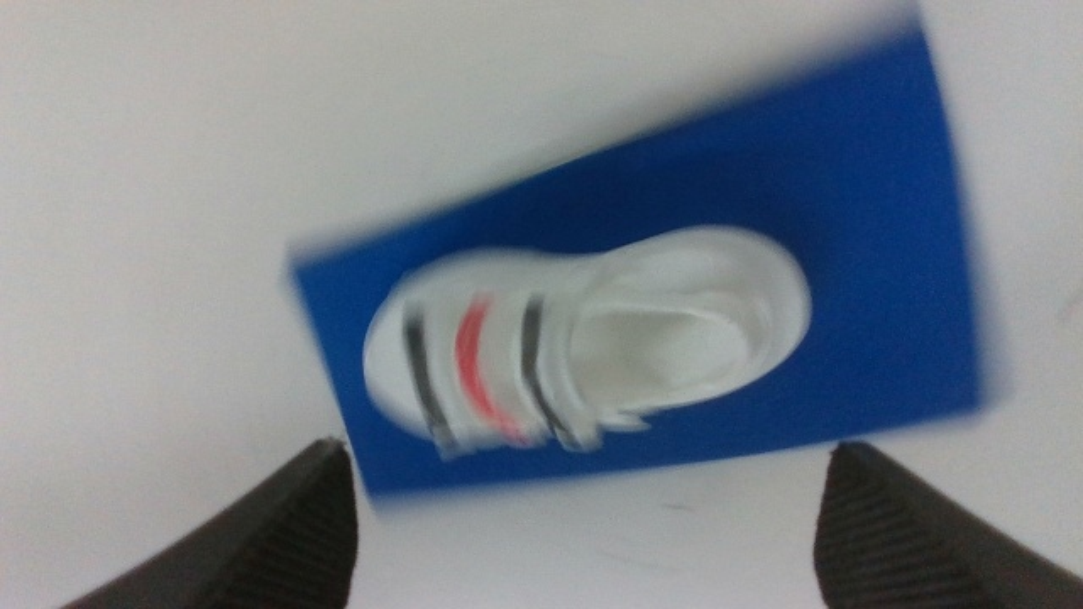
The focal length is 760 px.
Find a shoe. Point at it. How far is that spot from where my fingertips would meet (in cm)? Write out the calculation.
Where the fingertips would meet: pixel (577, 514), depth ~ 11.9 cm
Shoe: pixel (582, 357), depth ~ 21.1 cm
Forward = object depth - fingertip depth = 21.1 - 11.9 = 9.2 cm
Right of the fingertips ~ 0.7 cm
Down from the fingertips ~ -1.8 cm
Total distance = sqrt(forward**2 + right**2 + down**2) = sqrt(9.2**2 + 0.7**2 + (-1.8)**2) = 9.4 cm
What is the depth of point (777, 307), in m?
0.203
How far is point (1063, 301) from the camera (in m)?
0.196
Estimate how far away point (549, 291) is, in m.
0.213
